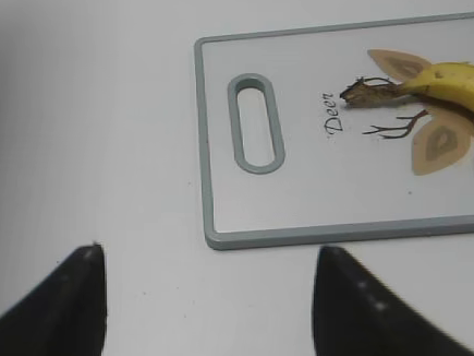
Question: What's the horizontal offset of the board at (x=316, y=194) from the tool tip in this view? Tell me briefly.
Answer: About 3.3in right, I think.

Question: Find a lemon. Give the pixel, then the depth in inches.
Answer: I can't see the lemon here.

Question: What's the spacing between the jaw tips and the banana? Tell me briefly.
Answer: It measures 14.7in.

